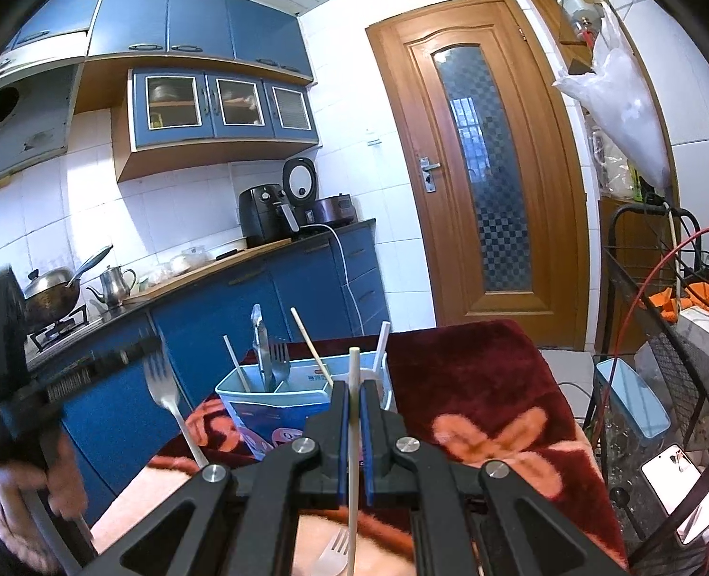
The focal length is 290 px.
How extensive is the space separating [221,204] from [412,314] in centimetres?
123.4

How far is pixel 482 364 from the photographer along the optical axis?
39.3 centimetres

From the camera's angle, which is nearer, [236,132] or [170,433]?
[170,433]

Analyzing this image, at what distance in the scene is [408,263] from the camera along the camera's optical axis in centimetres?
158.6

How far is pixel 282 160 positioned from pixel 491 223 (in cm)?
130.2

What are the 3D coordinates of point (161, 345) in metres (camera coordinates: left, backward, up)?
(0.157, -0.195, -0.043)

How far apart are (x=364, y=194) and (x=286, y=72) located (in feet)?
2.82

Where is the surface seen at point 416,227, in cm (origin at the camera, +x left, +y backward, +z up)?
(-32.4, -149.6, 32.4)

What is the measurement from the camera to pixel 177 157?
39.24 inches

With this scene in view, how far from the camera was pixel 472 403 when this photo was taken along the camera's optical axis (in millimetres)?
321

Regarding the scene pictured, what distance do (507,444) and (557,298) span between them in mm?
1255

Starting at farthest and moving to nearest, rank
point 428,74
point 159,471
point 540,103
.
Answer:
point 428,74 → point 540,103 → point 159,471

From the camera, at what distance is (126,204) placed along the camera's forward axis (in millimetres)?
943

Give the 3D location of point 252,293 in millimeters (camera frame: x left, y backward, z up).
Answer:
(343, -939, -14)

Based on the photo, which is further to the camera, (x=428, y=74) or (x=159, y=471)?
(x=428, y=74)

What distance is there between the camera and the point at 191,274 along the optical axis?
761 mm

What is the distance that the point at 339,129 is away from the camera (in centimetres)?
150.5

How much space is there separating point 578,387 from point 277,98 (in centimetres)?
204.3

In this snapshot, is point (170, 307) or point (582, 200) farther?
point (582, 200)

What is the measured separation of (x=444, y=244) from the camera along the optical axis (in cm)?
141.6

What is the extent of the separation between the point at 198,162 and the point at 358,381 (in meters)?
1.48

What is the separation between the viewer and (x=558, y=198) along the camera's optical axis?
1.05 metres

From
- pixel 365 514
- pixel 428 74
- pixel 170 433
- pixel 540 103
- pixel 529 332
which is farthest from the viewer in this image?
pixel 529 332
